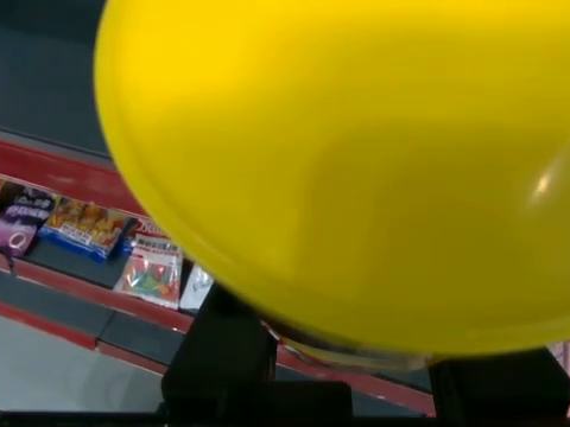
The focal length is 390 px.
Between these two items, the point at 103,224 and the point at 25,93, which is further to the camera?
the point at 103,224

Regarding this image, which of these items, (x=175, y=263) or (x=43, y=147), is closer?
(x=43, y=147)

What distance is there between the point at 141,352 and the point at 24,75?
0.85 m

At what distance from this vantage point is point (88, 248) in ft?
2.47

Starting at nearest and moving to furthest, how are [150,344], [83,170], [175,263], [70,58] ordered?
[83,170] < [70,58] < [175,263] < [150,344]

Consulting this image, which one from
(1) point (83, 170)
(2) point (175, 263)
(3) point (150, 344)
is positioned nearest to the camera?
(1) point (83, 170)

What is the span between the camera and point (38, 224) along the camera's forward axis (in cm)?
80.8

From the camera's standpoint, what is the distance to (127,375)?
44.72 inches

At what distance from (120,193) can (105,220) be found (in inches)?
19.29

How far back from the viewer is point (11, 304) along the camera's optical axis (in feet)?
3.90

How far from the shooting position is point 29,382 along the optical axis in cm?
116.0

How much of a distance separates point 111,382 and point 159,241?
0.64m

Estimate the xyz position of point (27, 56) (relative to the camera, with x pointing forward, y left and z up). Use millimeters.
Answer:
(444, 278, 171)

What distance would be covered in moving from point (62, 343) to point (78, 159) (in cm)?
107.8

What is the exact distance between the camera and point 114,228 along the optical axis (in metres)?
0.77

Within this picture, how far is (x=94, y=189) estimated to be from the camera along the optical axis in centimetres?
34.7

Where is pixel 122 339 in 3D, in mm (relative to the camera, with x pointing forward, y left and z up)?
(1106, 444, -349)

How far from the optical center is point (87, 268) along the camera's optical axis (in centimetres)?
75.8

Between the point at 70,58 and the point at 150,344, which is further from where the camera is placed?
the point at 150,344

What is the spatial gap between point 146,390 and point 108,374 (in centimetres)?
12.6

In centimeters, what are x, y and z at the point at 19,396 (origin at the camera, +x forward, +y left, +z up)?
(114.5, 73.9, -51.3)

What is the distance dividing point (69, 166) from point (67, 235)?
19.21 inches

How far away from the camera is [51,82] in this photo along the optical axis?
412mm
